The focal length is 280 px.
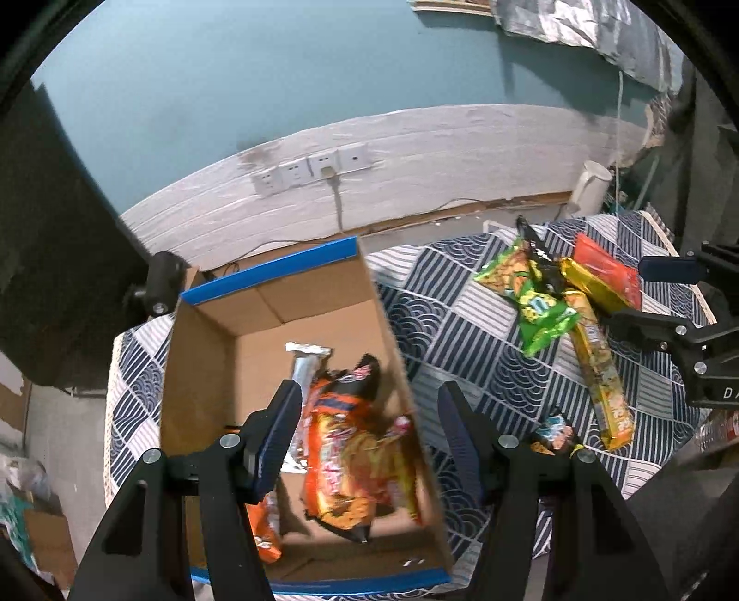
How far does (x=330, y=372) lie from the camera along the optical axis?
323 mm

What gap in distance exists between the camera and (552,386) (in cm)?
27.1

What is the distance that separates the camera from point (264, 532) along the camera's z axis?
18.7 cm

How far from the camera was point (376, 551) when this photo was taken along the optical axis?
20.7 cm

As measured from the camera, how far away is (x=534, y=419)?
252 millimetres

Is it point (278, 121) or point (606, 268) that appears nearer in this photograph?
point (606, 268)

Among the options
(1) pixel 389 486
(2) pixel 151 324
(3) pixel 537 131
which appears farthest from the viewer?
(3) pixel 537 131

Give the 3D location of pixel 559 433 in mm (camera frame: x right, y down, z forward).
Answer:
(190, 121, 215)

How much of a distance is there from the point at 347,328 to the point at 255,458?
0.936 feet

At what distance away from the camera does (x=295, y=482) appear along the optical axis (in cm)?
25.9

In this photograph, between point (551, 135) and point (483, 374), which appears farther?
point (551, 135)

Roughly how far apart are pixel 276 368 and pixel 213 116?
0.66m

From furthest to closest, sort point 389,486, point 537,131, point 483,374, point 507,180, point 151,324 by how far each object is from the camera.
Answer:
1. point 507,180
2. point 537,131
3. point 151,324
4. point 483,374
5. point 389,486

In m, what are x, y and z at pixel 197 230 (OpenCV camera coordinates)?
(-0.572, -0.272, 0.803)

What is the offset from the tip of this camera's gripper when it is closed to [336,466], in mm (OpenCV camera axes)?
(-20, 67, 35)

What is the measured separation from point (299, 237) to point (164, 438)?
82.7 cm

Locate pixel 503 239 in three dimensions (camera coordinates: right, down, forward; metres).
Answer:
(0.198, -0.104, 0.370)

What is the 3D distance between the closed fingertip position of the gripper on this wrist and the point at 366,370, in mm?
107

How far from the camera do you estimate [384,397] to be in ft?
0.97

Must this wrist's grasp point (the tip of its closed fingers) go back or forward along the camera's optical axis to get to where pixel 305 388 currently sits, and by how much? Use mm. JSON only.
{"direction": "forward", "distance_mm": 162}

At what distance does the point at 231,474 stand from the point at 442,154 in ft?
2.95

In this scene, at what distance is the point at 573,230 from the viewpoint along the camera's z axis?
1.205 feet

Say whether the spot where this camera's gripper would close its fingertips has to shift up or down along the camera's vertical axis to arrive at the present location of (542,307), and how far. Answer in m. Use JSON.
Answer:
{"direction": "up", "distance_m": 0.039}

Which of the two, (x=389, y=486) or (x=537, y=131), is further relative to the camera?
(x=537, y=131)

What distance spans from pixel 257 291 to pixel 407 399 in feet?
0.71

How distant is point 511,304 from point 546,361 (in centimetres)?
8.7

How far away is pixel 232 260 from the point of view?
95.0 centimetres
